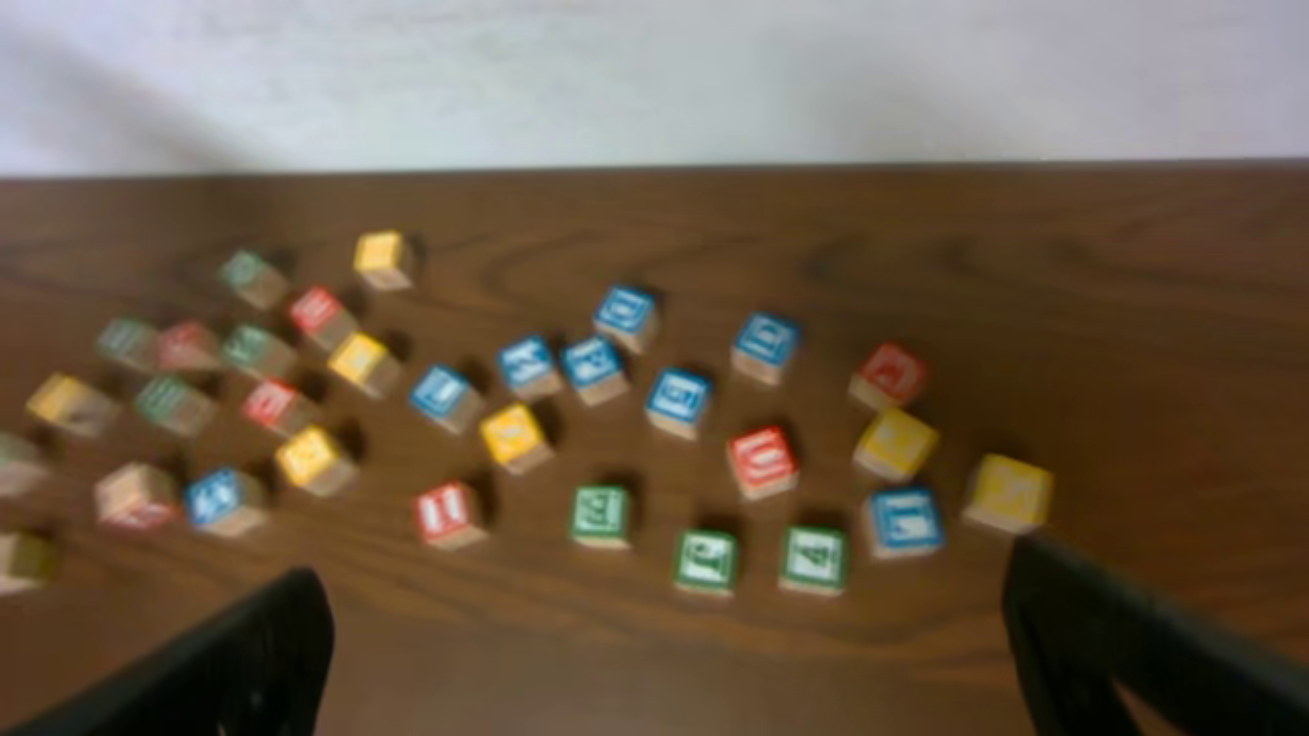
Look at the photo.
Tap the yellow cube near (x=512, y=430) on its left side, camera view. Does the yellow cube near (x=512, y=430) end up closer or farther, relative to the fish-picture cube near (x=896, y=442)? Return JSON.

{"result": "closer"}

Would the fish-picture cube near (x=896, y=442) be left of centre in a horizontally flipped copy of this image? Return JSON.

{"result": "yes"}

